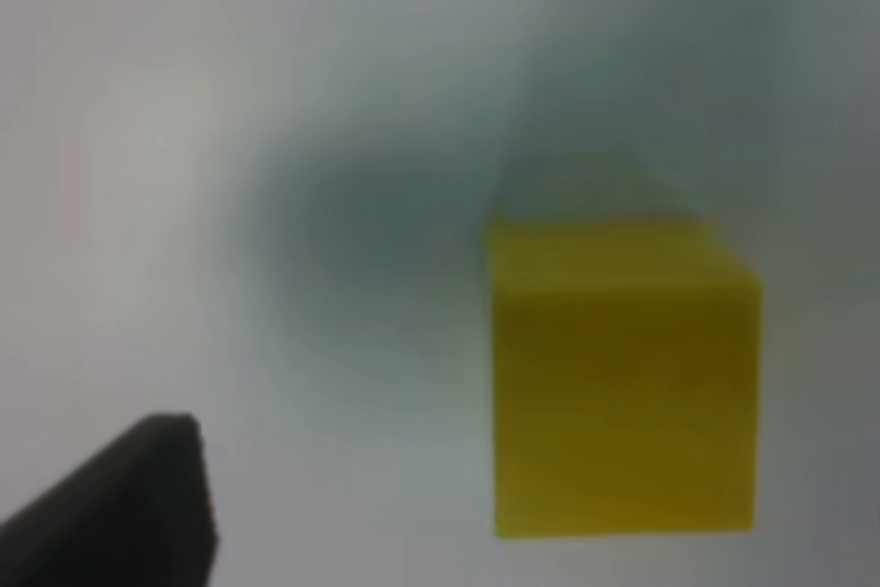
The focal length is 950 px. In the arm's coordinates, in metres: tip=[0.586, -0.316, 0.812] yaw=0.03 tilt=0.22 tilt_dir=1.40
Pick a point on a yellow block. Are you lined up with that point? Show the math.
Yellow block: at (628, 319)
Where the gripper would land: (526, 400)
Error right in the image ~ 0.015 m
Error up in the image ~ 0.012 m
Image right, in the arm's axes = (cos(yaw), sin(yaw)) = (cos(0.03), sin(0.03)) = (1.000, 0.030)
Image up, in the arm's axes = (-sin(yaw), cos(yaw)) = (-0.030, 1.000)
Move = error right * image right + error up * image up = 0.015 * (1.000, 0.030) + 0.012 * (-0.030, 1.000) = (0.015, 0.012) m
Target = tip + move = (0.586, -0.316) + (0.015, 0.012) = (0.601, -0.304) m
Length of the move = sqrt(0.015**2 + 0.012**2) = 0.019 m
Lined up (within 0.02 m)? 0.019 < 0.02, so yes
